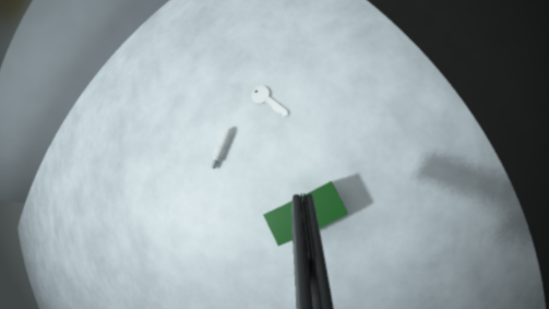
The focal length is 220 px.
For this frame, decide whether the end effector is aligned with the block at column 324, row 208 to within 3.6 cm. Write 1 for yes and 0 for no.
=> 0
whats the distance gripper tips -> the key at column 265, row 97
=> Estimated at 16.5 cm.
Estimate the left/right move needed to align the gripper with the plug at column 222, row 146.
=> 7.8 cm left.
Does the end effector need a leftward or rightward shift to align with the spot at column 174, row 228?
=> Left, as far as I can tell.
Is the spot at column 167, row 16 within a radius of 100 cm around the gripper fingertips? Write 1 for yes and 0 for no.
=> 1
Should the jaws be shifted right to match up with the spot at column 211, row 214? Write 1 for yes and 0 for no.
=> 0
